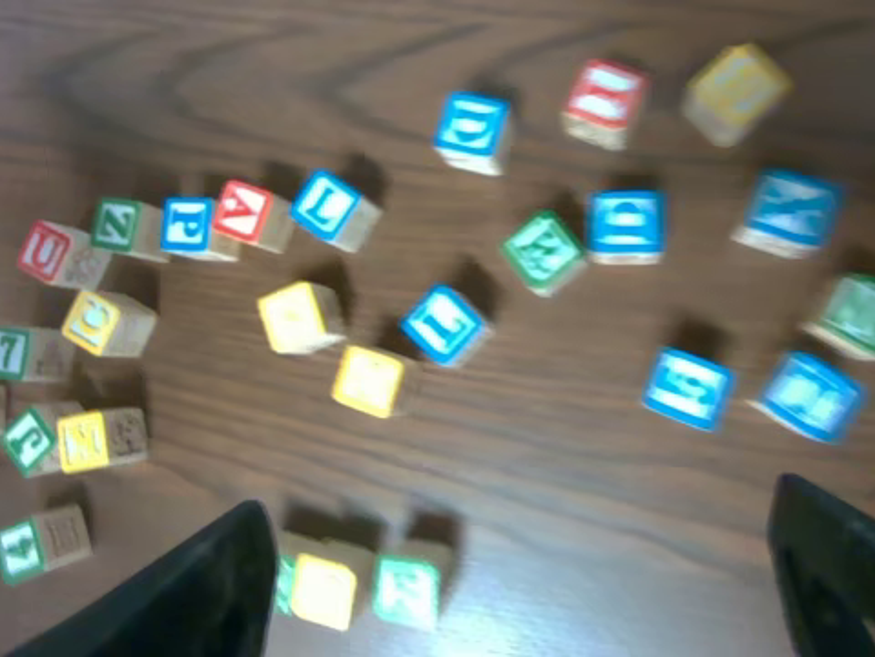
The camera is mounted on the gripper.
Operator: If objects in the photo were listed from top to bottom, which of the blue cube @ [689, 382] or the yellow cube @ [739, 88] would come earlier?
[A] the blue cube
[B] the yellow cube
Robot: B
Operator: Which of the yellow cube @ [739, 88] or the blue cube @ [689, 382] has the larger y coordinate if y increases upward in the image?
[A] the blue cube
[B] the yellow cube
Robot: B
